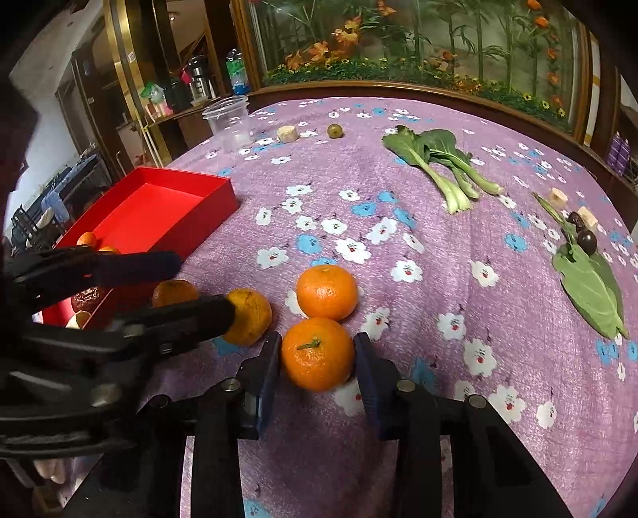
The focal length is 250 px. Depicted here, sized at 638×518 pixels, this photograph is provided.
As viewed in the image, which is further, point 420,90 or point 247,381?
point 420,90

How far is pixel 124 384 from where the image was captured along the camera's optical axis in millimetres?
45

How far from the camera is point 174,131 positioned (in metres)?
1.558

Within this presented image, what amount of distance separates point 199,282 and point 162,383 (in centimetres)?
8.2

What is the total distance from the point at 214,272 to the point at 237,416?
0.134m

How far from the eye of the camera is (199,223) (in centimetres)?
19.5

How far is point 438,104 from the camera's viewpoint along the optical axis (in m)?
0.817

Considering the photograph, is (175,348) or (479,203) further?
(479,203)

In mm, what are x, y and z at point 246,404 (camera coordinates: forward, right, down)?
(70, -23, 42)

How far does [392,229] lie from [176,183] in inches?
10.32

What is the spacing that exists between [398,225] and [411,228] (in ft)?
0.044

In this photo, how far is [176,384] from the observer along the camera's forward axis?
12.3 centimetres

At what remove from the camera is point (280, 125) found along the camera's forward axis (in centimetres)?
38.8

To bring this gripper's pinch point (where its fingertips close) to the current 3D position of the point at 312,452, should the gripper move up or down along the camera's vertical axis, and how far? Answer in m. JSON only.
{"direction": "down", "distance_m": 0.049}

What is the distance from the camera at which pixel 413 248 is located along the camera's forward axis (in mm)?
160

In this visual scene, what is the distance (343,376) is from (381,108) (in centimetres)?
51.8

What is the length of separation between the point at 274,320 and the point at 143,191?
318 millimetres

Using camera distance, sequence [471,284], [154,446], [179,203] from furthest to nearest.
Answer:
[179,203]
[471,284]
[154,446]

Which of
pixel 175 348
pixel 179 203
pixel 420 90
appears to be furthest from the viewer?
pixel 420 90

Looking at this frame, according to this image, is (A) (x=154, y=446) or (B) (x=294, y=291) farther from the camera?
(B) (x=294, y=291)

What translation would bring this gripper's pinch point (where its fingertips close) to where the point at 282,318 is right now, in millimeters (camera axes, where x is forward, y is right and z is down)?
(17, -21, -10)

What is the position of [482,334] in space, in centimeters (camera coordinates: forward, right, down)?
(12.0, 10.1, 3.6)

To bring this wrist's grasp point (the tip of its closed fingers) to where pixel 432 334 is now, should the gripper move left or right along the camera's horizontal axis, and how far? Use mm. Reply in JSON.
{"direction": "right", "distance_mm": 65}

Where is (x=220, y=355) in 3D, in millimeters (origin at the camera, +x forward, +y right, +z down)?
(134, -57, 49)

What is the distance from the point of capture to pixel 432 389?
4.13 inches

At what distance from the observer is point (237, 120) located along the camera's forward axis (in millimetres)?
310

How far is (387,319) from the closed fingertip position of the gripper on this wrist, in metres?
0.042
